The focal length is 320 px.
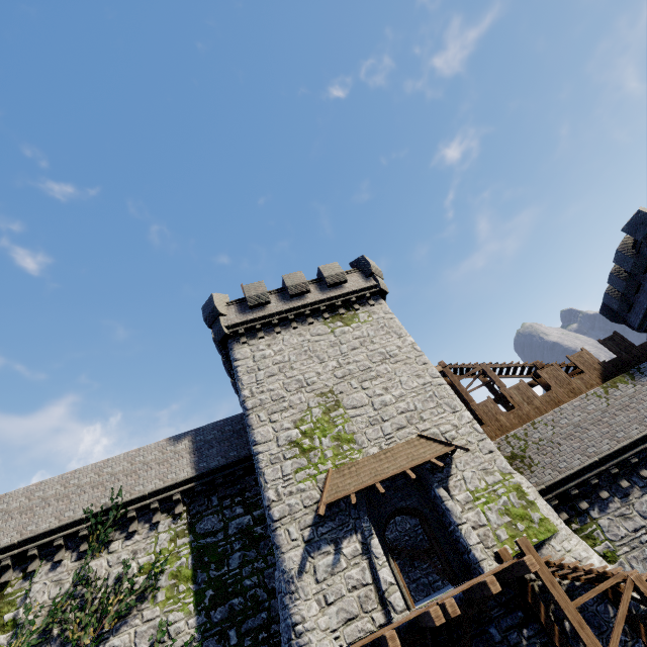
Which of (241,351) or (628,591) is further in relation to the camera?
(241,351)

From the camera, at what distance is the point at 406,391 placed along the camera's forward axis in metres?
15.8

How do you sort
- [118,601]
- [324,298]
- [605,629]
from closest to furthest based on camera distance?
[605,629] → [118,601] → [324,298]

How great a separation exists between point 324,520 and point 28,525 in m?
13.6

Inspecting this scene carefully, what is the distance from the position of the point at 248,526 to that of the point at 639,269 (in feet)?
88.9

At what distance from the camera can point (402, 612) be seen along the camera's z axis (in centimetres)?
1007

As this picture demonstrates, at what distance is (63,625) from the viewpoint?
40.2ft

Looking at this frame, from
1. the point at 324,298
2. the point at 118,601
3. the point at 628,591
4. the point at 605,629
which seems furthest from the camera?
the point at 324,298

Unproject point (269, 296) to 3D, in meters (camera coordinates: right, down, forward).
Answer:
(-3.29, -1.63, 19.67)

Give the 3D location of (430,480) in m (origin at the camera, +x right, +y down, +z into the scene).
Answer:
(4.24, 6.25, 12.87)

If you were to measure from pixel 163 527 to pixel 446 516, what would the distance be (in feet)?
40.6

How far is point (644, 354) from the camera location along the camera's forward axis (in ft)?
55.9

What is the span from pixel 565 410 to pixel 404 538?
11.0m

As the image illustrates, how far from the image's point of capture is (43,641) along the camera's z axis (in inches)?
482

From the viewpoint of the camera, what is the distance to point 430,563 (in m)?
15.0

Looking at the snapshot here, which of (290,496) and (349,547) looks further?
(290,496)

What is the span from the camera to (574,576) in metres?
10.2

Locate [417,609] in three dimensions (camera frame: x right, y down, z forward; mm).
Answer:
(3010, 9194, 10414)

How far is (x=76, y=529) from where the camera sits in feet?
47.3

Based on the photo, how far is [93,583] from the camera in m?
13.4

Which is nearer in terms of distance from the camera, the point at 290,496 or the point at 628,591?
the point at 628,591

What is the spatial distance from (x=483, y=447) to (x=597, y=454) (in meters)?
5.59

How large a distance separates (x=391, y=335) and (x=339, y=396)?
4.99 meters
